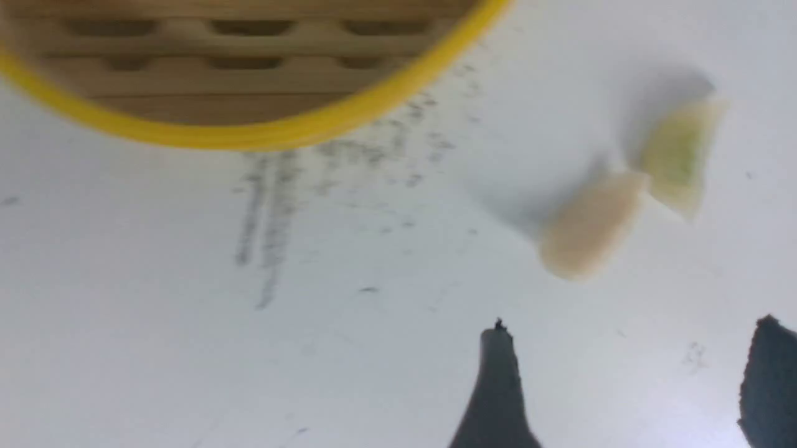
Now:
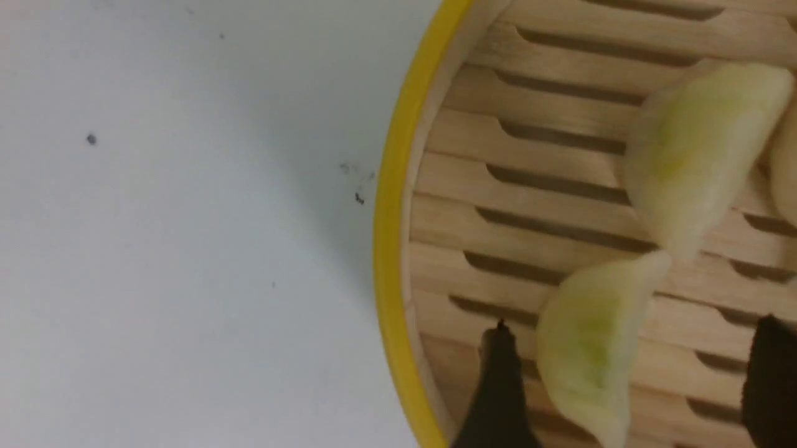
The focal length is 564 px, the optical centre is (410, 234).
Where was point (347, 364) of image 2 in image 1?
out of view
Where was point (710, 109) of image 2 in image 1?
out of view
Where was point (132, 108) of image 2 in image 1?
out of view
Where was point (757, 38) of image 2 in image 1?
out of view
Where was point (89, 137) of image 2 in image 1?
out of view
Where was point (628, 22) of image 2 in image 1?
out of view
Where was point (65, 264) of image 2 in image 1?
out of view
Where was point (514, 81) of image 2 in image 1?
out of view
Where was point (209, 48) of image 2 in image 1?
out of view
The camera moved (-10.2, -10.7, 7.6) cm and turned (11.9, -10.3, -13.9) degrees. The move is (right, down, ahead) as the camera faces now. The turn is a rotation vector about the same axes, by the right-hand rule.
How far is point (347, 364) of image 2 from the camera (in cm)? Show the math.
In image 1: out of view, so can't triangulate
Depth ≈ 19.9 cm
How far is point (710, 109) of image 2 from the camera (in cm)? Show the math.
In image 1: out of view, so can't triangulate
Depth ≈ 13.8 cm
